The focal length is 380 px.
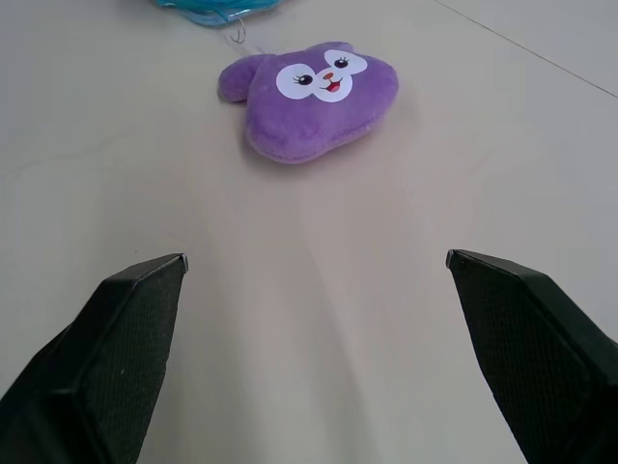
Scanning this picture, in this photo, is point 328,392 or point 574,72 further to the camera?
point 574,72

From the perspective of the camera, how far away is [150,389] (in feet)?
0.250

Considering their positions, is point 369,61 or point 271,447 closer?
point 271,447

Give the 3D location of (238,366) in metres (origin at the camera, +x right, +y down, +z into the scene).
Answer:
(-0.030, 0.064, 0.178)

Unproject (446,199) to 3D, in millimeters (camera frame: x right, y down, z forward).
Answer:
(86, -19, 229)

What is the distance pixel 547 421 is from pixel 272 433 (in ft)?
0.417

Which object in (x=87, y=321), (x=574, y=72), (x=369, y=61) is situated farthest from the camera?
(x=574, y=72)

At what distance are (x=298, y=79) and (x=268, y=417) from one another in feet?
0.562

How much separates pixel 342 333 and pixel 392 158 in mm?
117

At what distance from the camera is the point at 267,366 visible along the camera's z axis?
0.588 ft

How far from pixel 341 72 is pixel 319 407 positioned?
0.173 metres

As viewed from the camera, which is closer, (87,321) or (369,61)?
(87,321)

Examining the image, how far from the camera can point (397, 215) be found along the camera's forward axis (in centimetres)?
22.3

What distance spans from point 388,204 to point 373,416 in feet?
0.378

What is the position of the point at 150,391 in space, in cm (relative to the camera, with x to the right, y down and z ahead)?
(-3.1, 3.2, 7.6)

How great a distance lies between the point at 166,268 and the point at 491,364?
7.5 cm

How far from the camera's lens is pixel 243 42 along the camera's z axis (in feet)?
0.946

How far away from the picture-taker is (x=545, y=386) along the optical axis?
6.5 cm

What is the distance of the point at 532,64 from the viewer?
0.290 metres

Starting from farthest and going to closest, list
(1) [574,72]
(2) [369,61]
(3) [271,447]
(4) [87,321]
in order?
1. (1) [574,72]
2. (2) [369,61]
3. (3) [271,447]
4. (4) [87,321]

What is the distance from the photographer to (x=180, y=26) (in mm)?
292

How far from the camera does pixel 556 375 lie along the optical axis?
0.063 meters

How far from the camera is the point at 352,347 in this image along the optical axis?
0.186 metres
